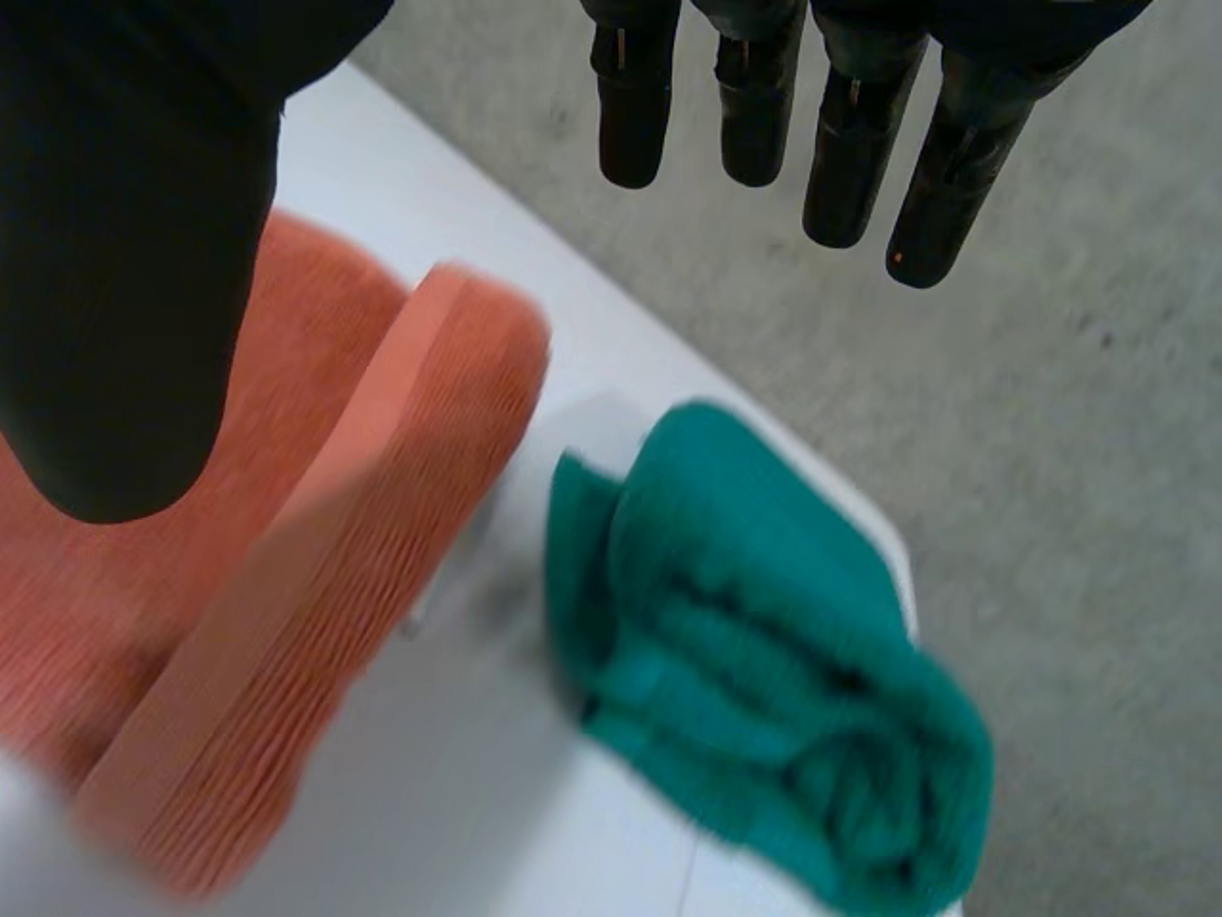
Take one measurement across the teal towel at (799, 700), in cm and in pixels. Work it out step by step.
Physical span ≈ 21.6 cm
Endpoints: (554, 476), (977, 863)
Span in pixels = sqrt((977 - 554)^2 + (863 - 476)^2) = 573 px
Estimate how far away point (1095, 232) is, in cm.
52.8
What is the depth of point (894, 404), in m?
0.61
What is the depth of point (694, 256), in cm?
61.8
